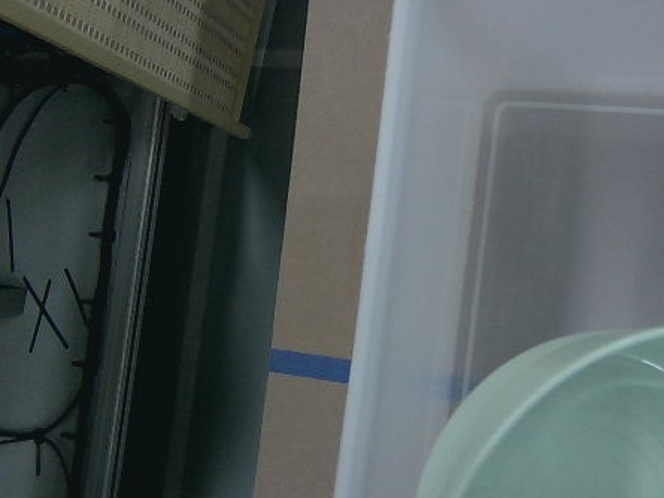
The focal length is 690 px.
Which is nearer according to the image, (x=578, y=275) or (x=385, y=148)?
(x=385, y=148)

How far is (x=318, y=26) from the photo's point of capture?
31.0 cm

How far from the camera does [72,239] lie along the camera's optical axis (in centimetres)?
119.8

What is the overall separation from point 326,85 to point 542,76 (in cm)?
9.5

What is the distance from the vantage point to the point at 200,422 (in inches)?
46.20

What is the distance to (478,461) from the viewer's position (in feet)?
0.533

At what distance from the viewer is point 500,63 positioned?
255mm

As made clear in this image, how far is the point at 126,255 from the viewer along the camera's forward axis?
115.3cm

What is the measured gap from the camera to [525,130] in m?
0.275

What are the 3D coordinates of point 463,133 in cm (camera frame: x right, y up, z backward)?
(5.2, 4.6, -26.9)

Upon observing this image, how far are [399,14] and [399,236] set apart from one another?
0.206 ft

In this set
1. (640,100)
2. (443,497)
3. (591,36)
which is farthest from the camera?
(640,100)

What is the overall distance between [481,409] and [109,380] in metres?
1.055

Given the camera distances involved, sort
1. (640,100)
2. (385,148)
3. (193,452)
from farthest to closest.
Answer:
1. (193,452)
2. (640,100)
3. (385,148)

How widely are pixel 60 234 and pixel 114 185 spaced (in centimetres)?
13.6

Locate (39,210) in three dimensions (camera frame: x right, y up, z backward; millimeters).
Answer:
(-503, 67, -1225)

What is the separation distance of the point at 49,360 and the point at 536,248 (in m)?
1.090

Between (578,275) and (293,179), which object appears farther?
(293,179)

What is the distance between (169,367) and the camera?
1178 millimetres

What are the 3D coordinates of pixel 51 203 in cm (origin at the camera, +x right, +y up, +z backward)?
(-48.0, 7.9, -121.7)

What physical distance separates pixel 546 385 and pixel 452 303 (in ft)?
0.358

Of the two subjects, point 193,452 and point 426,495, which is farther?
point 193,452

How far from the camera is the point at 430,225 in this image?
232mm
